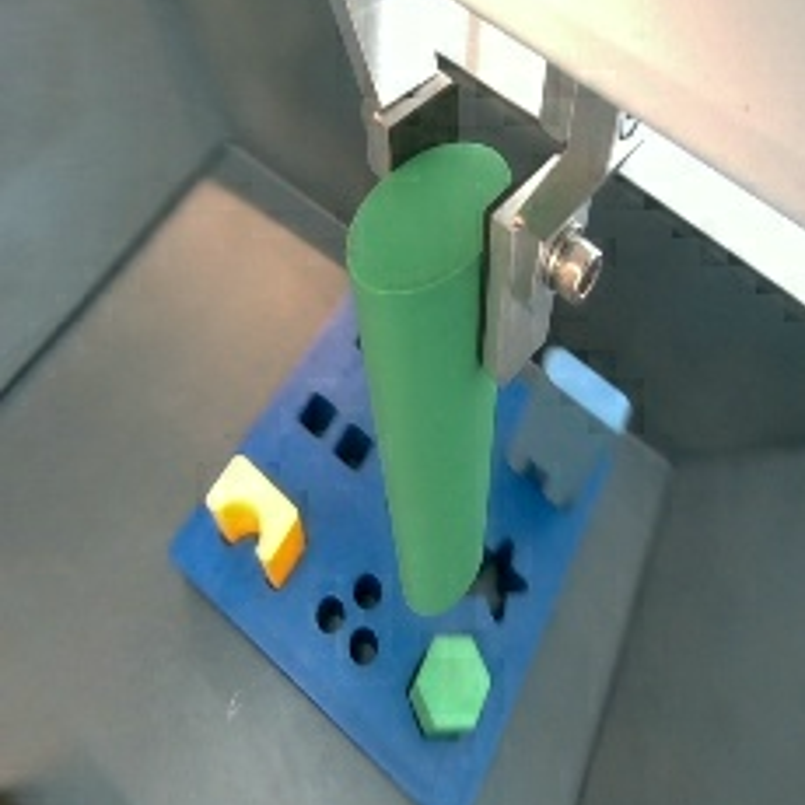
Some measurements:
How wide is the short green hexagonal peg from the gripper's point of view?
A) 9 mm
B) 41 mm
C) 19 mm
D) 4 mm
B
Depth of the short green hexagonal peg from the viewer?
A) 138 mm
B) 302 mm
B
